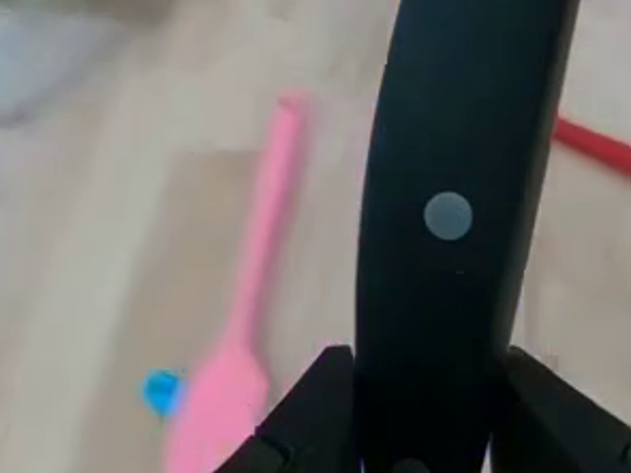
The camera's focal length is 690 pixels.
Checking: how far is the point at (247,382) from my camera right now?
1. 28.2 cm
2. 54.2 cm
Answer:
1.
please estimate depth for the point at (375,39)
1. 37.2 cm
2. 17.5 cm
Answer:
1.
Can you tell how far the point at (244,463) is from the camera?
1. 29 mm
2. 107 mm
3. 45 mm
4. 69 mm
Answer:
4.
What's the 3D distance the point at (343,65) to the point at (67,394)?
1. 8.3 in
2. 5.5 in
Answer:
1.
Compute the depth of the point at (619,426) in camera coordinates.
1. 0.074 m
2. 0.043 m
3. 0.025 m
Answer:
1.
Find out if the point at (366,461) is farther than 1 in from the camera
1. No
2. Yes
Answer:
2.
